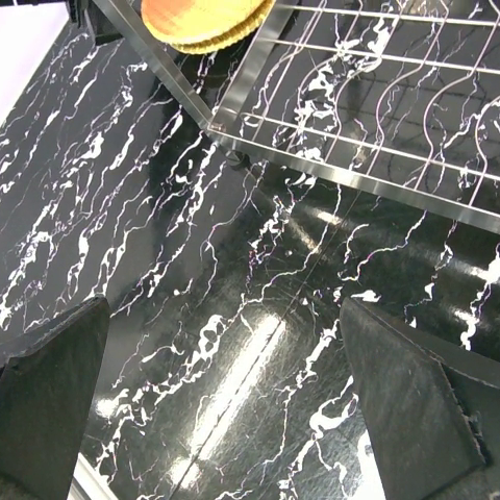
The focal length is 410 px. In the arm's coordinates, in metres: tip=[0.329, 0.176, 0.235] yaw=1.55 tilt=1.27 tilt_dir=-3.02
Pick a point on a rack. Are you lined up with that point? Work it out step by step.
Rack: pixel (417, 103)
Spot straight below the gripper: (339, 365)
Error right in the picture ≈ 0.096 m
Error up in the picture ≈ 0.228 m
Picture right, in the arm's axes = (cos(yaw), sin(yaw)) = (cos(1.55), sin(1.55)) = (0.021, 1.000)
Picture up, in the arm's axes = (-sin(yaw), cos(yaw)) = (-1.000, 0.021)
Move = error right × picture right + error up × picture up = 0.096 × (0.021, 1.000) + 0.228 × (-1.000, 0.021) = (-0.226, 0.101) m
Goal = tip + move = (0.329, 0.176) + (-0.226, 0.101) = (0.103, 0.277) m
Distance to move = √((-0.226)² + 0.101²) = 0.248 m
Lined up (within 0.02 m)? 0.248 ≥ 0.02, so no
